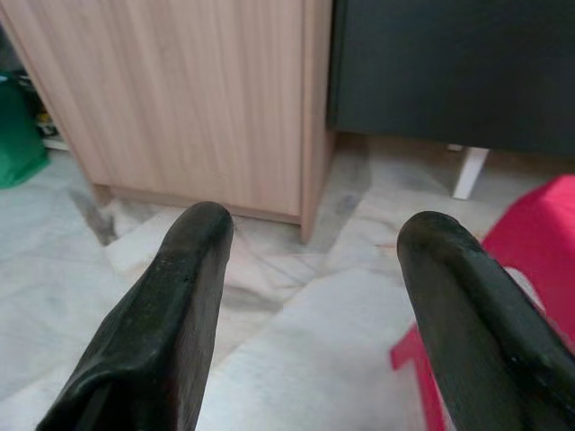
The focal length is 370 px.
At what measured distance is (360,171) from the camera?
104.9 cm

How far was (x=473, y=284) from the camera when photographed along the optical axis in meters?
0.069

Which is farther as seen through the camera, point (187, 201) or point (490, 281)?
point (187, 201)

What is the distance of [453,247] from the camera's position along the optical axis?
0.263ft

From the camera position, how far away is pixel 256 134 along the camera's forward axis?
2.216 ft

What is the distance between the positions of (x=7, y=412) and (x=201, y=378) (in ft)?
2.416

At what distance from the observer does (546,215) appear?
30.7cm

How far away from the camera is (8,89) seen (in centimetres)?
95.7

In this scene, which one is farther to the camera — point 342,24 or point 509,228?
point 342,24

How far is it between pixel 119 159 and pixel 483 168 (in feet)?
3.226

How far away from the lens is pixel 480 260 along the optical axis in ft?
0.244

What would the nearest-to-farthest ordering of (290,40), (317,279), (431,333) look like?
(431,333), (290,40), (317,279)

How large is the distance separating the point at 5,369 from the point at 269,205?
0.573 metres

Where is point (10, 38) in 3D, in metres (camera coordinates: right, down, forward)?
(-0.510, -0.321, 0.655)

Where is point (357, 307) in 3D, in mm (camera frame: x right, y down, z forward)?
(135, 189, 730)

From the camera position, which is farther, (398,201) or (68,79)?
(398,201)

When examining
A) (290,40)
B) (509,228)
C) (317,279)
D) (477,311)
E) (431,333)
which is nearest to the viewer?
(477,311)

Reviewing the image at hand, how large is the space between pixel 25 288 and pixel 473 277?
3.077ft

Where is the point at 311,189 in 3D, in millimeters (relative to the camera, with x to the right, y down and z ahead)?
(45, -53, 763)

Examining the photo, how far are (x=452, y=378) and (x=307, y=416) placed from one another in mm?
583

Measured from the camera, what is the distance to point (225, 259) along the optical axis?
0.106 m

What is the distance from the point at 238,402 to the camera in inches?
23.49

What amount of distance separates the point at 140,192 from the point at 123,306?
90.3cm
